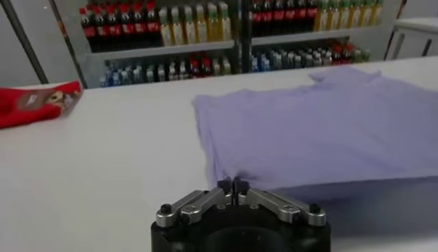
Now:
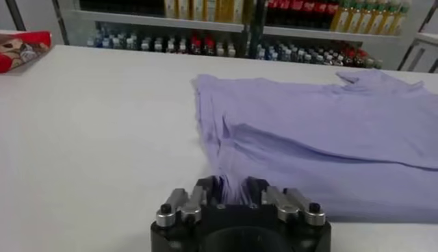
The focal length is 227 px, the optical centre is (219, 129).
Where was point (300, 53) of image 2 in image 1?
[289, 56]
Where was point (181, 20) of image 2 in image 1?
[177, 46]
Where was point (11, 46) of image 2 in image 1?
[56, 97]
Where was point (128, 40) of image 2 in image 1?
[134, 71]
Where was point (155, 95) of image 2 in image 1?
[164, 117]
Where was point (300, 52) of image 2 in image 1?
[289, 55]
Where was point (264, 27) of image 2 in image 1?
[252, 39]
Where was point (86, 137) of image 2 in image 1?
[122, 154]
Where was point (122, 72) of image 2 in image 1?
[137, 103]
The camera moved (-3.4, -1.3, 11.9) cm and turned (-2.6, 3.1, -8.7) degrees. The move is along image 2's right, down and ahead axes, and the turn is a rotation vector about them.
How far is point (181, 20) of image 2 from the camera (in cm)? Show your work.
In image 1: (177, 46)
Lens distortion: small
Without the rotation = (177, 46) rotated by (2.6, -3.1, 8.7) degrees = (178, 27)
Shift in y = 27 - 20 = 7 px, too small to triangulate
Estimated depth ≈ 118.8 cm
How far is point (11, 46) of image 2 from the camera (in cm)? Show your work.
In image 1: (56, 97)
Lens distortion: small
Without the rotation = (56, 97) rotated by (2.6, -3.1, 8.7) degrees = (43, 58)
Shift in x = 43 - 11 = 32 px
Pixels from centre = 43 - 219 = -176 px
Depth = (focal length × move right - pixels from centre × move ahead) / shift = (227 × (-3.4) - (-176) × 11.9) / 32 = (-771.8 - (-2094.4)) / 32 = 1322.6 / 32 = 41.3 cm
